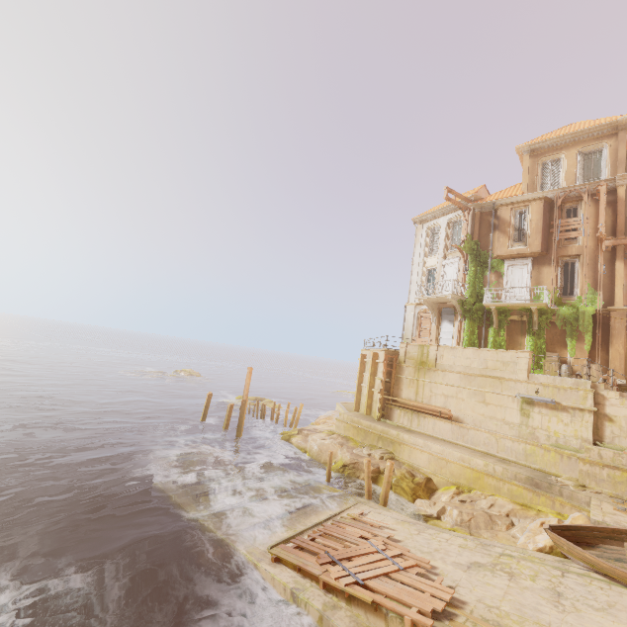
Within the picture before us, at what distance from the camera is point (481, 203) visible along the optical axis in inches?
973

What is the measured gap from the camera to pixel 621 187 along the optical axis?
19.6m

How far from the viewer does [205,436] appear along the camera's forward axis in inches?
1009

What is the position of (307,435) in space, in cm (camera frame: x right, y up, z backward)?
(-47, -900, -2325)

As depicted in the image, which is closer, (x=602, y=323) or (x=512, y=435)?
(x=512, y=435)

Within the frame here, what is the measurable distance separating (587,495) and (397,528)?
24.9ft

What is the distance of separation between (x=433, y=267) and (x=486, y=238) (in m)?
4.82

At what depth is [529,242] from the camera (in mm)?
22063

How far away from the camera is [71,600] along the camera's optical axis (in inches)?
346

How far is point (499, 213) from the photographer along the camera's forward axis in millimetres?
23701

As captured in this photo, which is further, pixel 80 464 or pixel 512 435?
pixel 80 464

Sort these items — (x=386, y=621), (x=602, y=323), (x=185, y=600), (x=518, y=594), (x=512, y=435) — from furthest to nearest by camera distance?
(x=602, y=323) > (x=512, y=435) > (x=185, y=600) > (x=518, y=594) > (x=386, y=621)

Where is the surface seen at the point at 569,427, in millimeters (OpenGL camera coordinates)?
(11943, -5346, -14721)

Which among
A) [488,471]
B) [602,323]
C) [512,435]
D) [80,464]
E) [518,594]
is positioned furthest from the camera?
[602,323]

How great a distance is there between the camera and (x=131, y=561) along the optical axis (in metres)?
10.7

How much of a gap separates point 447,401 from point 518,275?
423 inches

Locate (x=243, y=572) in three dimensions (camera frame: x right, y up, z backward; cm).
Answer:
(-223, -830, -1012)

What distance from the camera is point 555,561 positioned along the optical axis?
9.92 metres

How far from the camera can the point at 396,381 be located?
2251cm

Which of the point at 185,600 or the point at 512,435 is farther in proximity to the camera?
the point at 512,435

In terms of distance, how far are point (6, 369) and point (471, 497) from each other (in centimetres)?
5621

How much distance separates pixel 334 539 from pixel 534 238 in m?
22.4

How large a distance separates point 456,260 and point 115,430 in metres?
29.8
